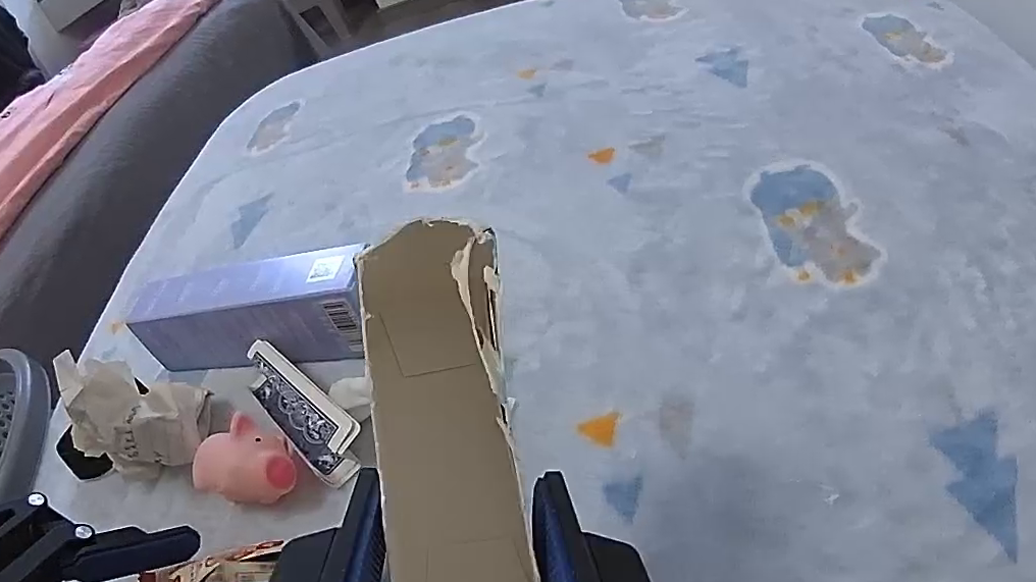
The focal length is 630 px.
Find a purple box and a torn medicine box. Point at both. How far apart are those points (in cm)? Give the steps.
Purple box: pixel (202, 318), depth ≈ 29.3 cm
Torn medicine box: pixel (462, 572), depth ≈ 10.1 cm
Offset in the image plane ≈ 13.8 cm
Depth offset = 29.3 - 10.1 = 19.2 cm
Straight-line distance = √(offset in the image plane² + depth offset²) = √(13.8² + 19.2²) = 23.6 cm
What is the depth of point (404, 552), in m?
0.103
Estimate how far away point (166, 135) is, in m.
0.788
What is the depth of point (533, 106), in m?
0.392
